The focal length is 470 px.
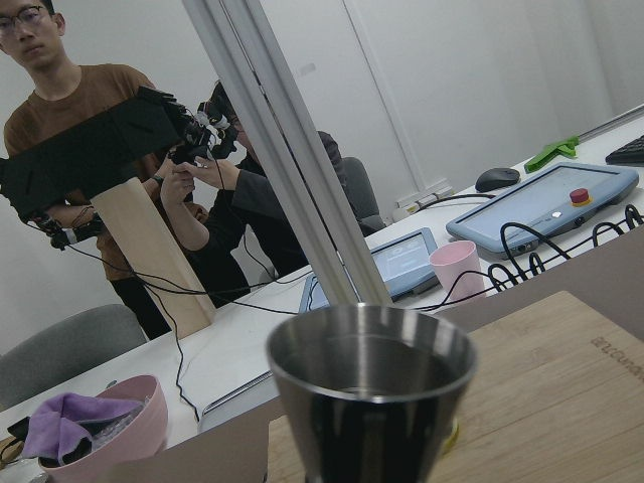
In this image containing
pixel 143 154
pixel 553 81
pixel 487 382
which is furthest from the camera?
pixel 553 81

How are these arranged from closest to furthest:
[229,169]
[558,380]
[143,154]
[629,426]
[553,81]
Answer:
[629,426] → [558,380] → [143,154] → [229,169] → [553,81]

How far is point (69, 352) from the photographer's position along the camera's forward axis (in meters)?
1.285

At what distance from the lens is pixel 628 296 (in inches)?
17.38

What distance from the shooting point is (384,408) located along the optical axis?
0.153m

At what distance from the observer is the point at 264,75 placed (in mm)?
425

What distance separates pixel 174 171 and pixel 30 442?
2.230 feet

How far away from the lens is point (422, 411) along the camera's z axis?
0.514 feet

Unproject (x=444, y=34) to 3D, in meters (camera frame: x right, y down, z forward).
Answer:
(0.596, -1.026, 2.291)

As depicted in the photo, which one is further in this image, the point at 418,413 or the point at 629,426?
the point at 629,426

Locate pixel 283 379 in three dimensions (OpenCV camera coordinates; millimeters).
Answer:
(-17, 58, 199)

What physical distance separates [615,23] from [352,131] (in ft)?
3.942

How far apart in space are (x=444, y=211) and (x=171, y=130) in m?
0.659

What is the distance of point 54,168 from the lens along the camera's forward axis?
40.03 inches

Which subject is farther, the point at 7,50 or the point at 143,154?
the point at 7,50

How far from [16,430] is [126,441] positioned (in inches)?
18.51

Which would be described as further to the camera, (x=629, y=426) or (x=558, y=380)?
(x=558, y=380)

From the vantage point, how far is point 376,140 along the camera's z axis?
2.387m

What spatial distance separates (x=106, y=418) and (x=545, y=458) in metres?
0.667

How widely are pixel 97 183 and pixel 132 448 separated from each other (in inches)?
23.97

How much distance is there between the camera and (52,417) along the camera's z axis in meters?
0.708

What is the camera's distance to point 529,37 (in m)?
2.334

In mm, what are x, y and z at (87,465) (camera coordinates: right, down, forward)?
(-320, 301, 633)
